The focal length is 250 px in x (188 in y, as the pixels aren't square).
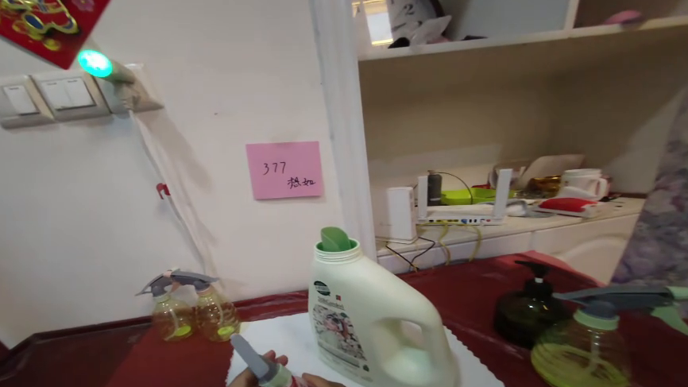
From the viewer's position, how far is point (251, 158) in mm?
468

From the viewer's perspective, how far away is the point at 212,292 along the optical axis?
391 mm

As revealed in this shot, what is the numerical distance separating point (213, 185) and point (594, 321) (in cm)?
58.8

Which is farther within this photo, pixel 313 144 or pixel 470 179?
pixel 470 179

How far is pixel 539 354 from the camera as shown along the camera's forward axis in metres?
0.332

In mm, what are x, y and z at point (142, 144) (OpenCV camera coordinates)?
(-349, -116, 402)

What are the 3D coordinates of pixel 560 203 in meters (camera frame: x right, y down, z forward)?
(0.571, 0.047, 0.806)

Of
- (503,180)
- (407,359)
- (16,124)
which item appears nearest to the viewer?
(407,359)

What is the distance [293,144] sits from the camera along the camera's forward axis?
0.488 metres

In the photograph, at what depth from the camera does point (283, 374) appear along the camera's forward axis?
0.204m

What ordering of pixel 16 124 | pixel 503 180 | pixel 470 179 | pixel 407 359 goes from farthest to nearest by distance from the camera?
pixel 470 179
pixel 503 180
pixel 16 124
pixel 407 359

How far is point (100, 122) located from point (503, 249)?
95.7 cm

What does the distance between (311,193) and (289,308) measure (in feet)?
1.083

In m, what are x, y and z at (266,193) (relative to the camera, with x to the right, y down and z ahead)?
(-0.157, -0.001, 0.490)

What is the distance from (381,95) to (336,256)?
2.367ft

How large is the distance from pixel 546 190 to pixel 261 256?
3.393 feet

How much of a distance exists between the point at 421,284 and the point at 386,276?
367 millimetres

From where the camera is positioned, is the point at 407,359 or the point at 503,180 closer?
the point at 407,359

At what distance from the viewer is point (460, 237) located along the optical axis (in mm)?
674

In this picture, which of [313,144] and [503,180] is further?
[503,180]

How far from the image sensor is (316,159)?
0.507 meters

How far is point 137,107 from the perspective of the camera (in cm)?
39.9

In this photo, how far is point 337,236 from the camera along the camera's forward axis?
30.1 cm
